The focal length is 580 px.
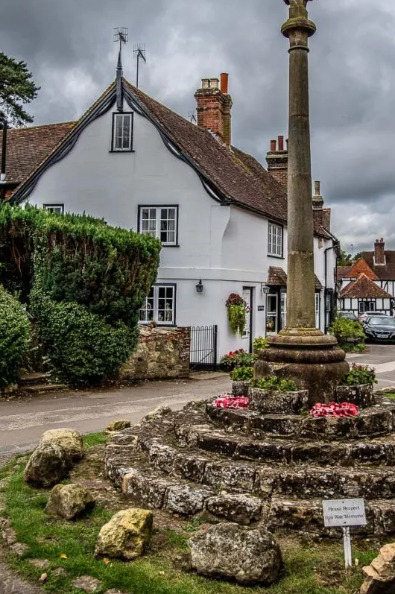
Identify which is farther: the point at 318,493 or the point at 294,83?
the point at 294,83

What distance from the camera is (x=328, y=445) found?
623cm

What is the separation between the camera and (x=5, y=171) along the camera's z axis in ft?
79.7

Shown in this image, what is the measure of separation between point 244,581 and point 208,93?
22.5 meters

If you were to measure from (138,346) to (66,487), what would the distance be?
1097 centimetres

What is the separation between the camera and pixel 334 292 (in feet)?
117

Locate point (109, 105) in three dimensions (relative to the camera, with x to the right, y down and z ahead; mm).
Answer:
(-3165, -6863, 20512)

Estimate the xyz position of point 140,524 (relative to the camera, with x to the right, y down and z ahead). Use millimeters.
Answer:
(-484, 1932, 5086)

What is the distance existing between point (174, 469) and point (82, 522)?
1113 millimetres

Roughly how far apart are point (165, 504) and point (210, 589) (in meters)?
1.55

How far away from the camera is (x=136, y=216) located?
2055 centimetres

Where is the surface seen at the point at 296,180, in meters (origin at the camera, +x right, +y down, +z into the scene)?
(1.37, -1.60, 7.90)

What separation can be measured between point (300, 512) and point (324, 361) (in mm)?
2348

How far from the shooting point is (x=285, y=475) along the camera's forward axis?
5744 millimetres

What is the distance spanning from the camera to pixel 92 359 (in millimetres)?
14980

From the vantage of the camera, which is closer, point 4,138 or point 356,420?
point 356,420

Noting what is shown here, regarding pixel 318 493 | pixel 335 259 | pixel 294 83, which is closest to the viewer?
pixel 318 493

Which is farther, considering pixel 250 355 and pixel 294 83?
pixel 250 355

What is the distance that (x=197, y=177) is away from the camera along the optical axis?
1963cm

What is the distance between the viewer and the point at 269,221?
23122 mm

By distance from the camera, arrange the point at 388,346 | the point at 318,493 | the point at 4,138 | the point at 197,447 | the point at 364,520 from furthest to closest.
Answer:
the point at 388,346 > the point at 4,138 > the point at 197,447 > the point at 318,493 > the point at 364,520

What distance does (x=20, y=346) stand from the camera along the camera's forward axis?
1347 cm

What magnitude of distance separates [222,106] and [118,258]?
42.2 feet
